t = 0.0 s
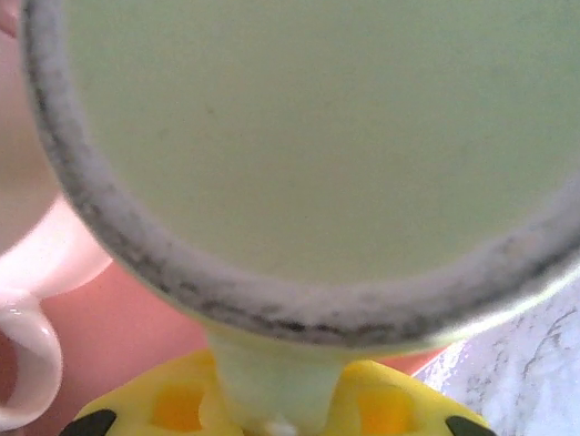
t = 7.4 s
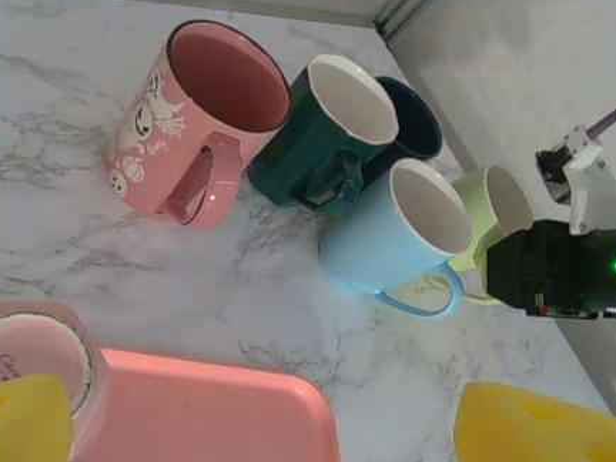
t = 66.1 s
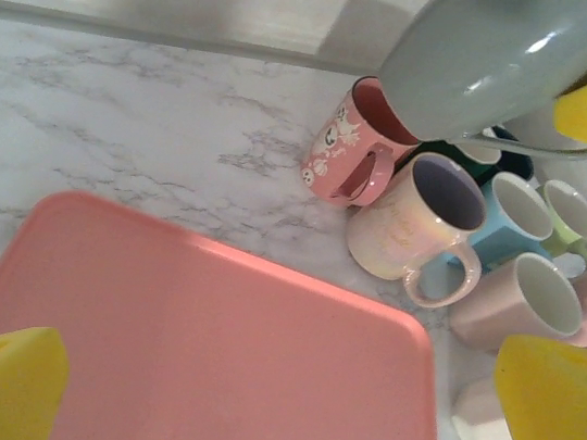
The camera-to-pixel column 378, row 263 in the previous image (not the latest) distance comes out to 43.1 cm.
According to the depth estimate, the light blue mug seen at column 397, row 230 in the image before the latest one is 40.4 cm from the camera.
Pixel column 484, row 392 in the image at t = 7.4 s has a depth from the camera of 8.8 cm.
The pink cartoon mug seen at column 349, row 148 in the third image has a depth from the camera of 41.1 cm.
